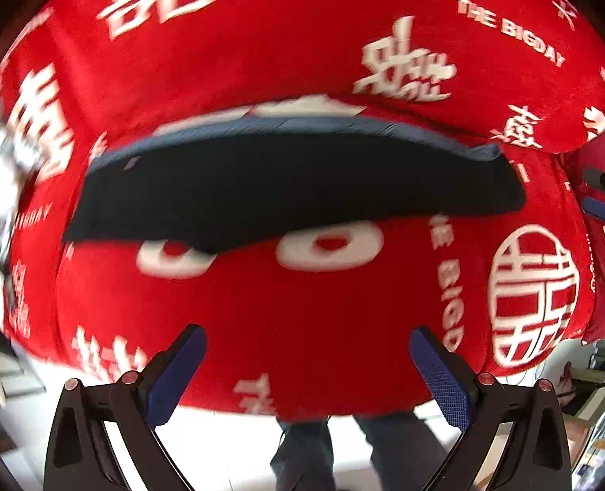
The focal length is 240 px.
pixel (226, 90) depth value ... 30.0 cm.
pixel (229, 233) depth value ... 27.1 cm.
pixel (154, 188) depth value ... 27.3 cm.
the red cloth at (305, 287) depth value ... 26.8 cm.
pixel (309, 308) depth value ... 26.3 cm.
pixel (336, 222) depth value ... 28.1 cm.
